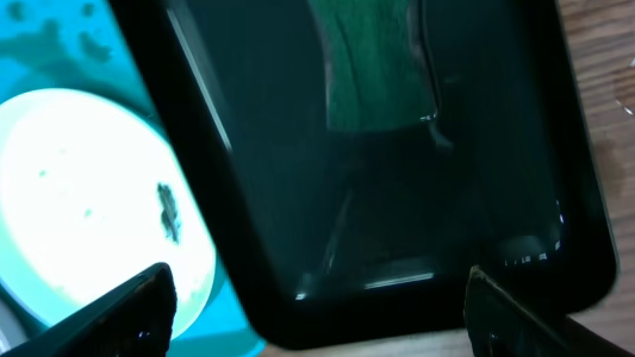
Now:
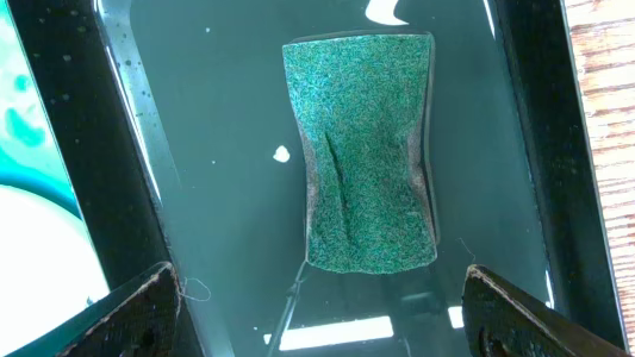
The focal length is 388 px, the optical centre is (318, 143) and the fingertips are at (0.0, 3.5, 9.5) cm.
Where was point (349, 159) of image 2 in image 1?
[355, 34]
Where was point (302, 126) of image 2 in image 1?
[315, 11]
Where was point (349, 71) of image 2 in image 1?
out of view
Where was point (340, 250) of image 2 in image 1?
[354, 113]
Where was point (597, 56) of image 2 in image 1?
out of view
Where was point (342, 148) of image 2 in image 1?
[349, 25]
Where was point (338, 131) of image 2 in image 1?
[345, 10]
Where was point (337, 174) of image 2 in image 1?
[347, 48]
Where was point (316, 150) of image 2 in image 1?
[328, 30]
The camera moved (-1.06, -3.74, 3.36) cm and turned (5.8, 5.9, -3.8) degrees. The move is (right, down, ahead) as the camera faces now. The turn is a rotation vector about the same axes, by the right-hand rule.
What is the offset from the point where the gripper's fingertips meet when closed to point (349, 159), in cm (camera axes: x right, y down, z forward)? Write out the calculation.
Same point in image 1: (355, 34)
Lens distortion: small
Without the rotation = (355, 34) rotated by (-5.8, -5.9, 3.8) degrees = (320, 77)
Disparity in y = 77 - 159 = -82 px
Pixels from centre = 77 - 143 = -66 px
Depth = (focal length × move down - pixels from centre × move ahead) / disparity = (388 × (-3.74) - (-66) × 3.36) / (-82) = (-1451.12 - (-221.76)) / (-82) = -1229.36 / (-82) = 15.0 cm
Right of the camera = (x - centre x) × depth / focal length = (349 - 318) × 15.0 / 388 = 1.2 cm
Down from the camera = (y - centre y) × depth / focal length = (159 - 143) × 15.0 / 388 = 0.6 cm
Offset = (right, down, depth) - fingertips = (1.2, 0.6, 15.0) - (0.0, 3.5, 9.5) = (1.2, -2.9, 5.5) cm
Is that point where the fingertips would close? no
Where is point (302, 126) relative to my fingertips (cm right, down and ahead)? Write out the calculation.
Same point in image 1: (315, 11)
Lens distortion: small
Without the rotation = (315, 11) rotated by (-5.8, -5.9, 3.8) degrees = (283, 52)
Disparity in y = 52 - 126 = -74 px
Pixels from centre = 52 - 143 = -91 px
Depth = (focal length × move down - pixels from centre × move ahead) / disparity = (388 × (-3.74) - (-91) × 3.36) / (-74) = (-1451.12 - (-305.76)) / (-74) = -1145.36 / (-74) = 15.5 cm
Right of the camera = (x - centre x) × depth / focal length = (302 - 318) × 15.5 / 388 = -0.6 cm
Down from the camera = (y - centre y) × depth / focal length = (126 - 143) × 15.5 / 388 = -0.7 cm
Offset = (right, down, depth) - fingertips = (-0.6, -0.7, 15.5) - (0.0, 3.5, 9.5) = (-0.6, -4.2, 6.0) cm
Is that point where the fingertips would close? no
